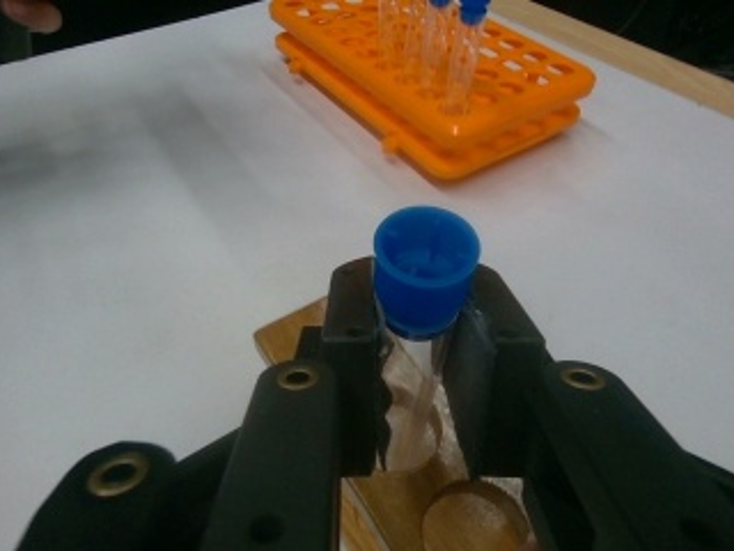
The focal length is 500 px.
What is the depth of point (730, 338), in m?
0.236
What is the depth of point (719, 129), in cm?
35.2
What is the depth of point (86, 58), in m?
0.455
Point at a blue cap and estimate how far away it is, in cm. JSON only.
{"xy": [425, 255], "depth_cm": 8.6}
